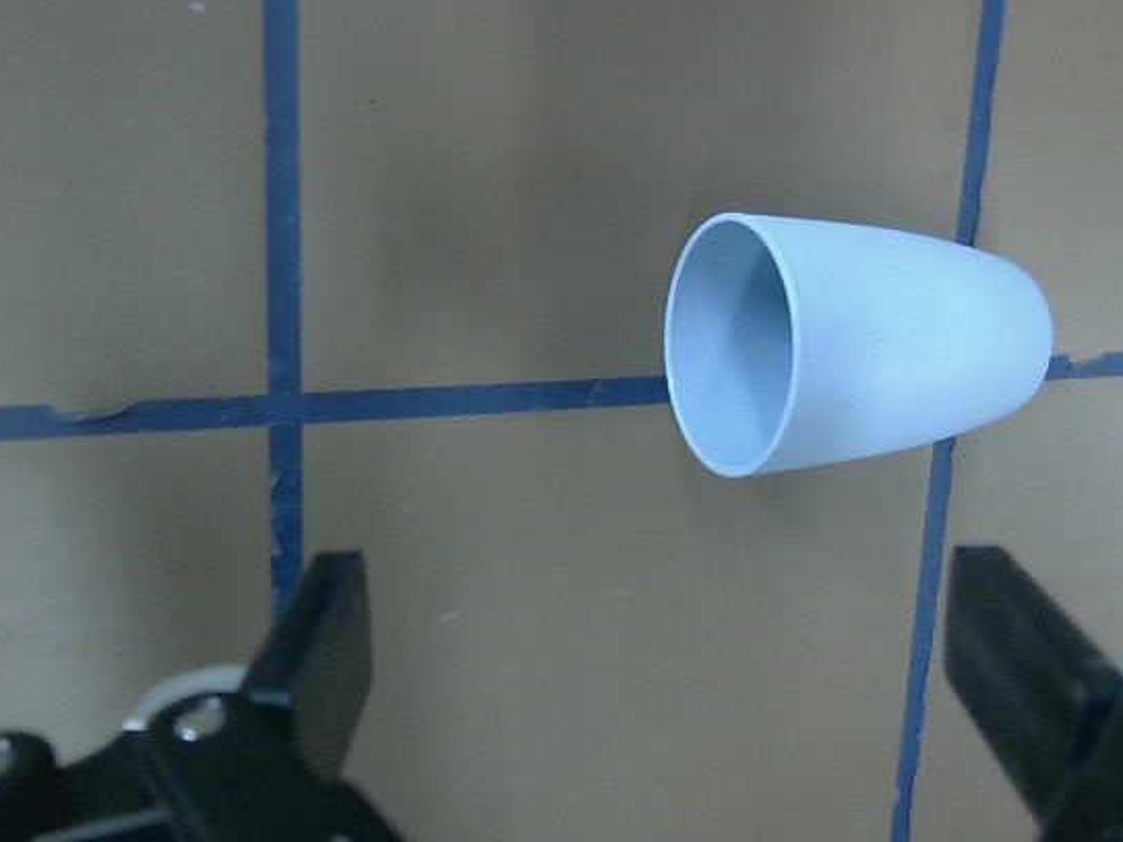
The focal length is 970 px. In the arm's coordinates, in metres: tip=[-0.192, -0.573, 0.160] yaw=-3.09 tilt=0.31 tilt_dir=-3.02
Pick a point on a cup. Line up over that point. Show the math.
Cup: at (851, 346)
Going straight down, the gripper lands at: (482, 378)
Offset right in the picture ≈ 0.086 m
Offset up in the picture ≈ 0.018 m
Picture right, in the arm's axes = (cos(yaw), sin(yaw)) = (cos(-3.09), sin(-3.09)) = (-0.999, -0.052)
Picture up, in the arm's axes = (-sin(yaw), cos(yaw)) = (0.052, -0.999)
Move = offset right × picture right + offset up × picture up = 0.086 × (-0.999, -0.052) + 0.018 × (0.052, -0.999) = (-0.085, -0.022) m
Target = tip + move = (-0.192, -0.573) + (-0.085, -0.022) = (-0.277, -0.595) m
Length of the move = √((-0.085)² + (-0.022)²) = 0.088 m
Lined up before moving (within 0.02 m)? 0.088 ≥ 0.02, so no
